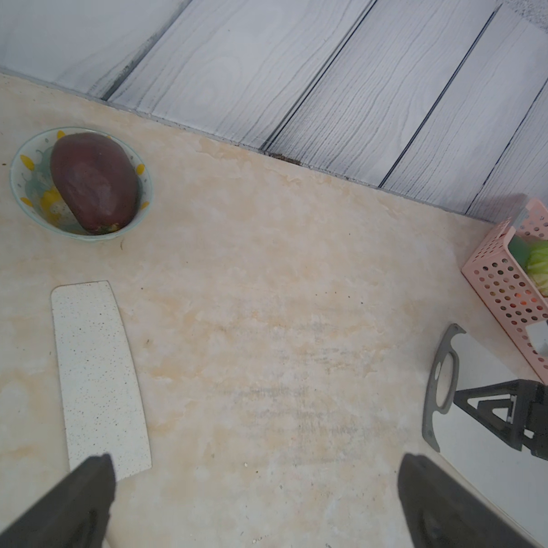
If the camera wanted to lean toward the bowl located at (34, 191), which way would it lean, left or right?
left
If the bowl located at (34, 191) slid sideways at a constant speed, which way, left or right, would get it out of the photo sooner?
left
